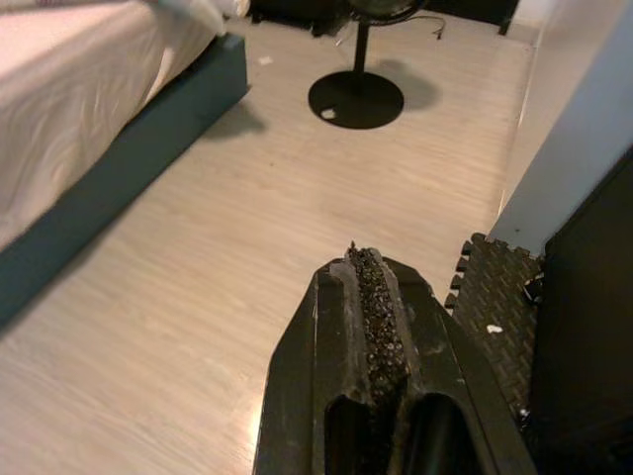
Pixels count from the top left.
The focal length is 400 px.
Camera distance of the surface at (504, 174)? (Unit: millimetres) 1117 mm
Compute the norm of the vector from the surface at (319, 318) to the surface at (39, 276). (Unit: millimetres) 1025 mm
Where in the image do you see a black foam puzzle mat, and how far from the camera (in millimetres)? (495, 308), 848 mm
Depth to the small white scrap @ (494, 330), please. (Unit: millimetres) 822 mm
